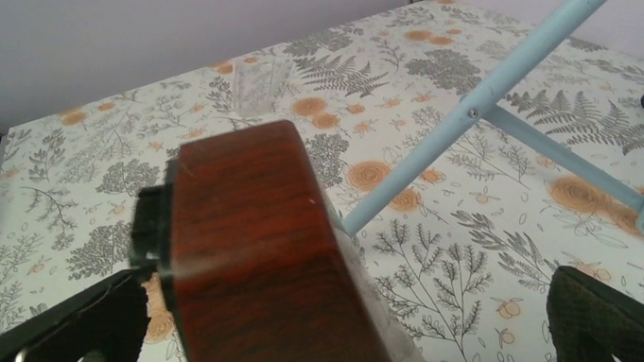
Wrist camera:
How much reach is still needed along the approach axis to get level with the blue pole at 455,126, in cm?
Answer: 12.7cm
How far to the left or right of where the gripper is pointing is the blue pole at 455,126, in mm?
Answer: 54mm right
